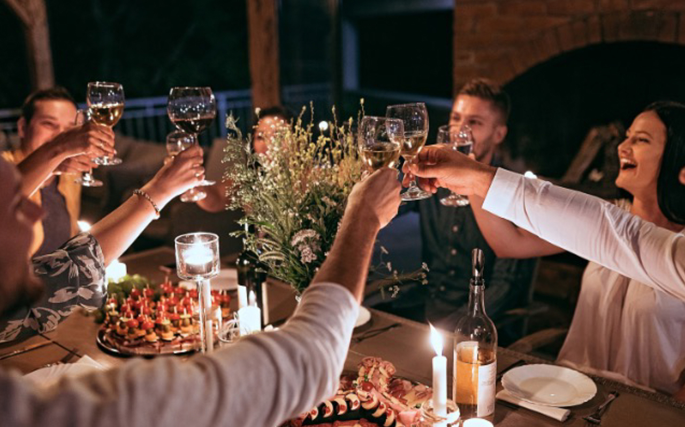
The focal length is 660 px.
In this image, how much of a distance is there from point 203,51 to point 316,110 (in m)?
6.45

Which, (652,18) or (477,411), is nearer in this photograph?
(477,411)

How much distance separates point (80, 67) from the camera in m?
10.8

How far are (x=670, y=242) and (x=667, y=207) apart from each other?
2.38 feet

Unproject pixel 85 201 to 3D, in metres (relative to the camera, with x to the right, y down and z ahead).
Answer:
(-2.07, -0.09, 5.34)

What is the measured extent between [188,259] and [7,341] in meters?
0.64

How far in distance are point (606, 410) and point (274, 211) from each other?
2.88ft

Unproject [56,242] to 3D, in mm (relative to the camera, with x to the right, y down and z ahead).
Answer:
(-1142, 114, 2645)

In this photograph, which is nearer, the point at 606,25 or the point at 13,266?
the point at 13,266

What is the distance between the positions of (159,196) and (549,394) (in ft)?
3.38

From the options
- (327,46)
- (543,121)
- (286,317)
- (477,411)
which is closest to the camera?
(477,411)

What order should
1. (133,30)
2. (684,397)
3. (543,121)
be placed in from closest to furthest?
(684,397) → (543,121) → (133,30)

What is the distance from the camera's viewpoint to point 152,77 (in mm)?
11273

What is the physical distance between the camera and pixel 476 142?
8.82 ft

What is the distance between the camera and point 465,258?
265 cm

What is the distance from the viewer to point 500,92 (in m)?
2.74

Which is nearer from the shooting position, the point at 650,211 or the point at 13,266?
the point at 13,266

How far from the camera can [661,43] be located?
144 inches

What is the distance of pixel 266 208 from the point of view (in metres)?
1.62

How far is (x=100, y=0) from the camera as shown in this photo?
10.8 m

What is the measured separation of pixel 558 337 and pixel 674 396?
461 mm

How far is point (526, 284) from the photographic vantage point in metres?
2.53

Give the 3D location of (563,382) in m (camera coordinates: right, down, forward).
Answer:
(0.52, 0.40, 1.56)
